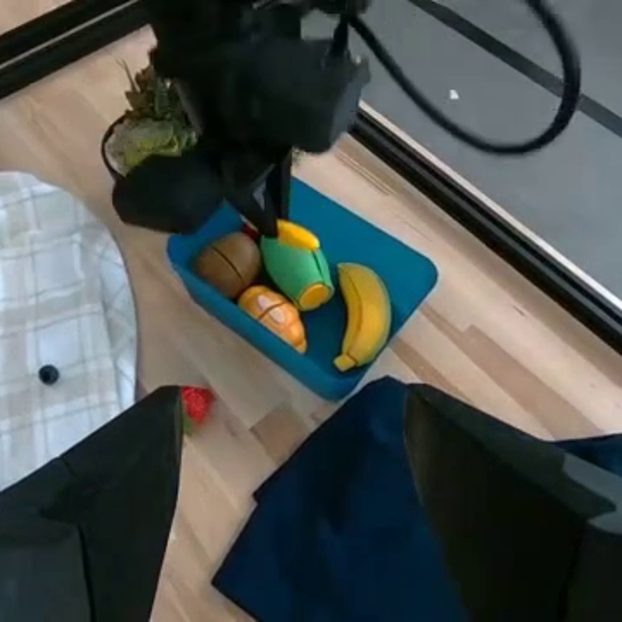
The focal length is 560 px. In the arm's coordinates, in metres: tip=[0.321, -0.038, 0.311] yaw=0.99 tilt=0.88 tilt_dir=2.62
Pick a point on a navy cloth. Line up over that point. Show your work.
Navy cloth: at (334, 553)
Spot straight below the gripper: (297, 570)
Gap right in the picture ≈ 0.026 m
Gap up in the picture ≈ 0.010 m
Picture right, in the arm's axes = (cos(yaw), sin(yaw)) = (cos(0.99), sin(0.99)) = (0.549, 0.836)
Picture up, in the arm's axes = (-sin(yaw), cos(yaw)) = (-0.836, 0.549)
Move = gap right × picture right + gap up × picture up = 0.026 × (0.549, 0.836) + 0.010 × (-0.836, 0.549) = (0.006, 0.027) m
New position = tip + move = (0.321, -0.038) + (0.006, 0.027) = (0.327, -0.011) m
Length of the move = √(0.006² + 0.027²) = 0.028 m
Lined up already (within 0.02 m)? 0.028 ≥ 0.02, so no
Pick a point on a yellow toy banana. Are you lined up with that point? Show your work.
Yellow toy banana: at (361, 284)
Spot straight below the gripper: (297, 570)
Gap right in the picture ≈ 0.060 m
Gap up in the picture ≈ 0.211 m
Picture right, in the arm's axes = (cos(yaw), sin(yaw)) = (cos(0.99), sin(0.99)) = (0.549, 0.836)
Picture up, in the arm's axes = (-sin(yaw), cos(yaw)) = (-0.836, 0.549)
Move = gap right × picture right + gap up × picture up = 0.060 × (0.549, 0.836) + 0.211 × (-0.836, 0.549) = (-0.143, 0.166) m
New position = tip + move = (0.321, -0.038) + (-0.143, 0.166) = (0.178, 0.128) m
Length of the move = √((-0.143)² + 0.166²) = 0.219 m
Lined up (within 0.02 m)? 0.219 ≥ 0.02, so no
